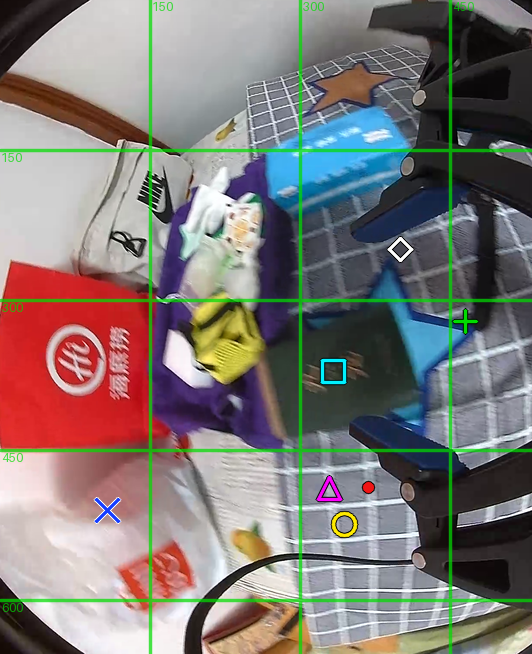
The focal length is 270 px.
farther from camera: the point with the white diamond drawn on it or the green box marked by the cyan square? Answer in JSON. {"estimate": "point with the white diamond drawn on it"}
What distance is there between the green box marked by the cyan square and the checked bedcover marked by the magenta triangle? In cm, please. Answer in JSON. {"estimate_cm": 12.9}
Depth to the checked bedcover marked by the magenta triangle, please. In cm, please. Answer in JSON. {"estimate_cm": 21.7}
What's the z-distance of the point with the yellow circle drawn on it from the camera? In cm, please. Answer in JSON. {"estimate_cm": 20.1}
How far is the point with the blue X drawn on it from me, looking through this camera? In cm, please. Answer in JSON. {"estimate_cm": 19.5}
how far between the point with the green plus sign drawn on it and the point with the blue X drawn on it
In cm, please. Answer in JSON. {"estimate_cm": 39.9}
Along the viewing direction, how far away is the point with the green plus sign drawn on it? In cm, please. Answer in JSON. {"estimate_cm": 18.0}
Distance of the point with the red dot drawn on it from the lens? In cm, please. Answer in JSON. {"estimate_cm": 20.1}
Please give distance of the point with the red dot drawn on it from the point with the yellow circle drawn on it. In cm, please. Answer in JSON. {"estimate_cm": 4.9}
